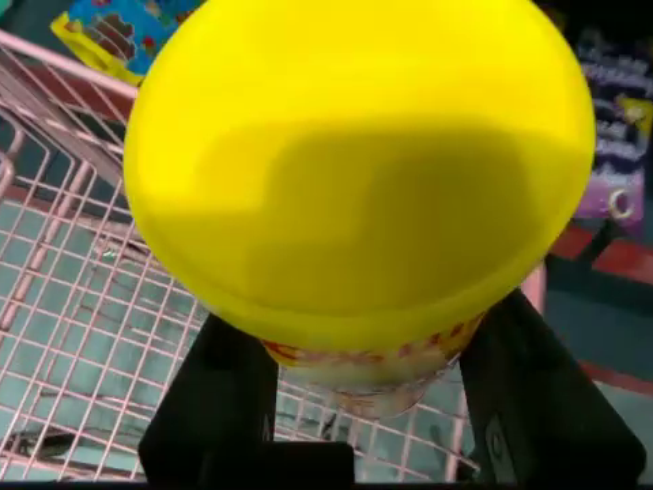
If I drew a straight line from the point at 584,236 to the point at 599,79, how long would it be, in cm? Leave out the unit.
19.2
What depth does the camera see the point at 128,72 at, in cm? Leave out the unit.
46.6
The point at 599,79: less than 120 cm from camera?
yes
